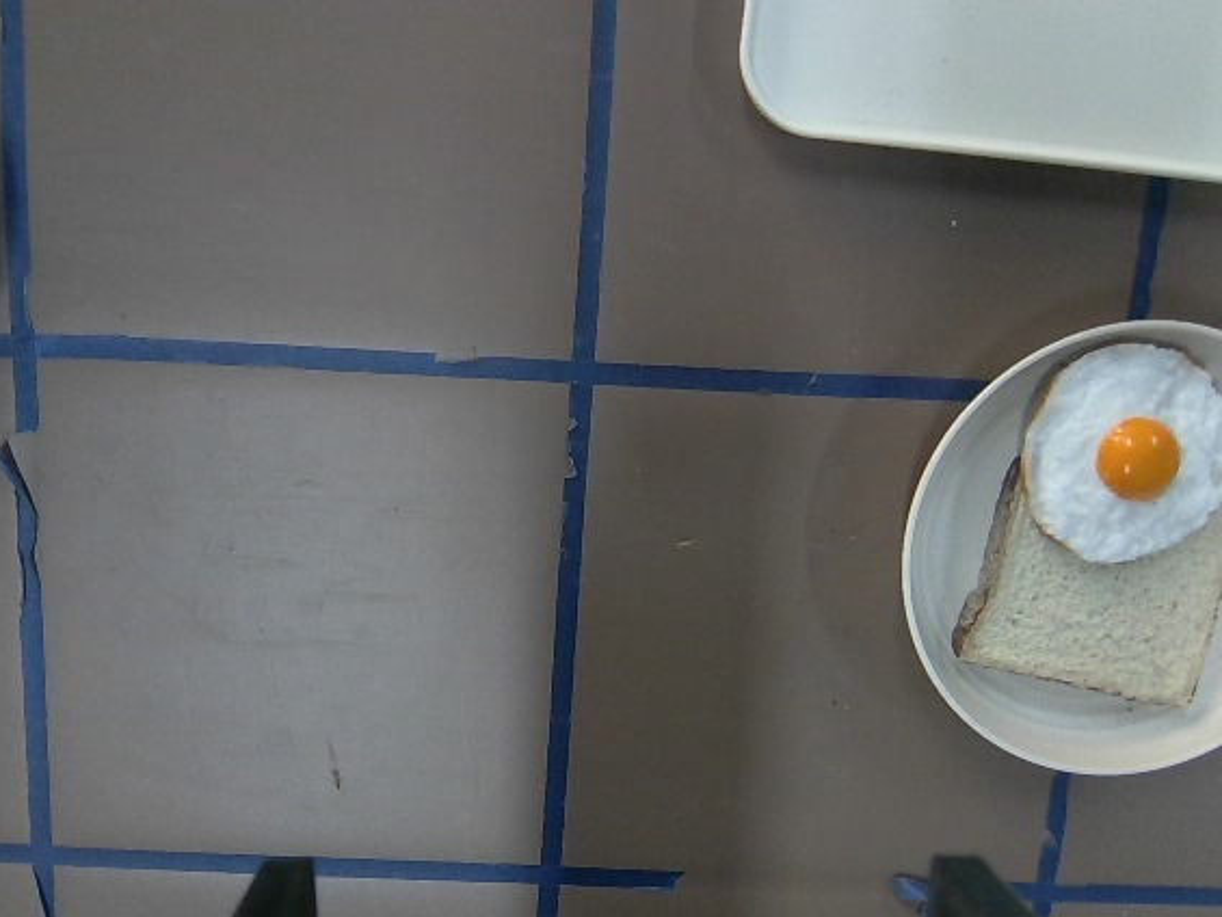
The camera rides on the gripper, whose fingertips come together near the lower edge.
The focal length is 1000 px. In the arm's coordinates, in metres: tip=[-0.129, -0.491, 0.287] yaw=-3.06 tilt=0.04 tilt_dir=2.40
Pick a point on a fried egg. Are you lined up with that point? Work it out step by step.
Fried egg: at (1123, 437)
Where the gripper would land: (552, 561)
Error right in the image ~ 0.235 m
Error up in the image ~ 0.051 m
Image right, in the arm's axes = (cos(yaw), sin(yaw)) = (cos(-3.06), sin(-3.06)) = (-0.997, -0.082)
Image up, in the arm's axes = (-sin(yaw), cos(yaw)) = (0.082, -0.997)
Move = error right * image right + error up * image up = 0.235 * (-0.997, -0.082) + 0.051 * (0.082, -0.997) = (-0.230, -0.070) m
Goal = tip + move = (-0.129, -0.491) + (-0.230, -0.070) = (-0.359, -0.561) m
Length of the move = sqrt((-0.230)**2 + (-0.070)**2) = 0.240 m
Lined up (within 0.02 m)? 0.240 >= 0.02, so no
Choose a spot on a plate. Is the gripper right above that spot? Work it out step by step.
Plate: at (1045, 723)
Where the gripper would land: (552, 561)
Error right in the image ~ 0.220 m
Error up in the image ~ -0.078 m
Image right, in the arm's axes = (cos(yaw), sin(yaw)) = (cos(-3.06), sin(-3.06)) = (-0.997, -0.082)
Image up, in the arm's axes = (-sin(yaw), cos(yaw)) = (0.082, -0.997)
Move = error right * image right + error up * image up = 0.220 * (-0.997, -0.082) + (-0.078) * (0.082, -0.997) = (-0.226, 0.060) m
Goal = tip + move = (-0.129, -0.491) + (-0.226, 0.060) = (-0.355, -0.431) m
Length of the move = sqrt((-0.226)**2 + 0.060**2) = 0.234 m
Lined up (within 0.02 m)? 0.234 >= 0.02, so no
